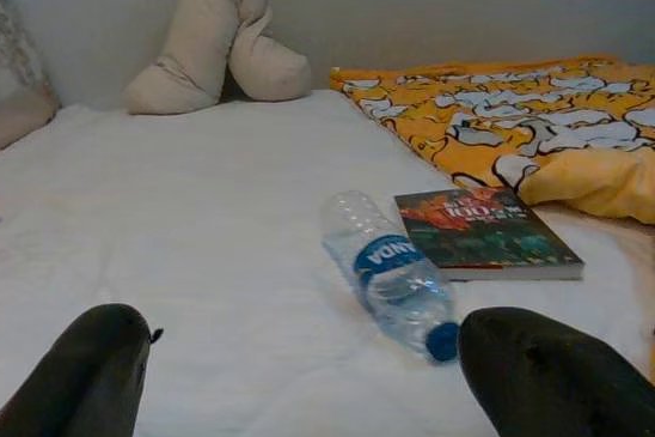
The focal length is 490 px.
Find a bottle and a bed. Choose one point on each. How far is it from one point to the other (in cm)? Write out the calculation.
Bottle: at (391, 272), depth ≈ 38.9 cm
Bed: at (224, 298), depth ≈ 44.8 cm
Offset across the image ≈ 14.1 cm
Depth offset = 44.8 − 38.9 = 5.9 cm
Total distance = √(offset across the image² + depth offset²) = √(14.1² + 5.9²) = 15.3 cm
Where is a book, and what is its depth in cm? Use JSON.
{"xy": [485, 232], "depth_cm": 49.0}
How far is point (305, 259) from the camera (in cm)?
49.9
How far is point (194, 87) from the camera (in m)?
1.21
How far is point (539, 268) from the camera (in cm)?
42.6
